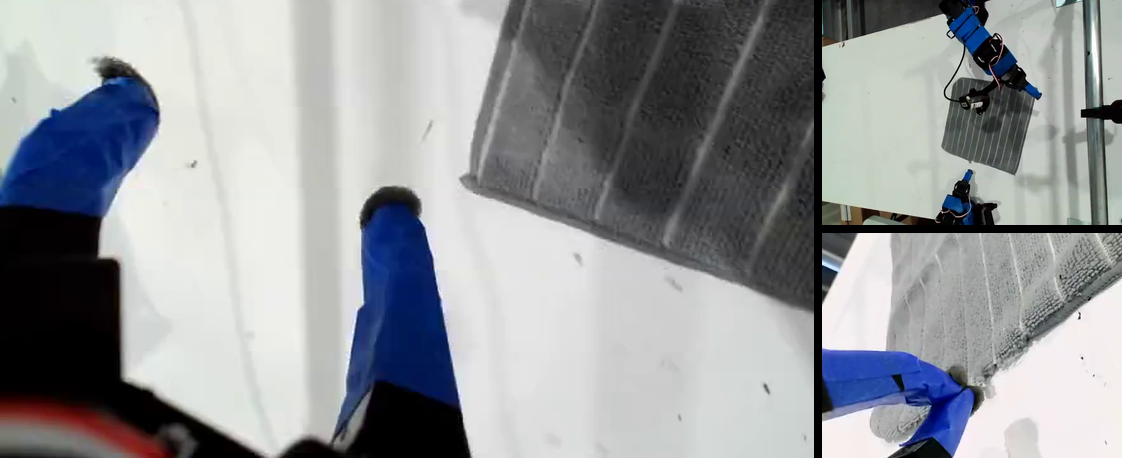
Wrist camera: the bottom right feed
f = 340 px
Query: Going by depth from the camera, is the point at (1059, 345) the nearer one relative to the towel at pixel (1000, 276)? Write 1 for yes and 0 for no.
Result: 1
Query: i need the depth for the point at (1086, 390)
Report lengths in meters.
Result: about 0.132 meters
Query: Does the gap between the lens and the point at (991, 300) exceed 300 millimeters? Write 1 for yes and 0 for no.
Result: 0
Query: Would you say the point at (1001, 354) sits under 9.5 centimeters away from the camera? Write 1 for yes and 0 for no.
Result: 0
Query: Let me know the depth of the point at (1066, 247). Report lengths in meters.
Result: about 0.164 meters
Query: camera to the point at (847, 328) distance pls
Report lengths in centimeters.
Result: about 51.6 centimeters
